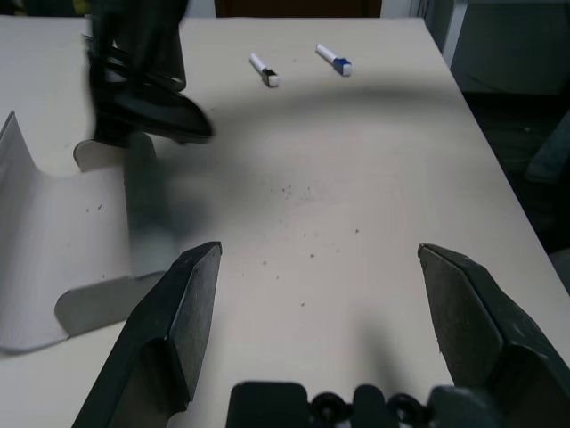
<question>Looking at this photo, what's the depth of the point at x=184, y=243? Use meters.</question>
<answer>around 0.207 meters</answer>
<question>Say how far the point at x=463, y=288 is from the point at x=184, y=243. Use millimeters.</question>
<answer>around 158 millimeters</answer>
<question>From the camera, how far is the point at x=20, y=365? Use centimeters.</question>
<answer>around 15.2 centimeters</answer>
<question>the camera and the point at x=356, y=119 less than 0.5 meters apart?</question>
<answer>yes</answer>
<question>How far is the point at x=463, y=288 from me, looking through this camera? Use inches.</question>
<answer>around 3.6 inches</answer>
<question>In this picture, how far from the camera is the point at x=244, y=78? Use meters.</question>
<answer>around 0.410 meters</answer>
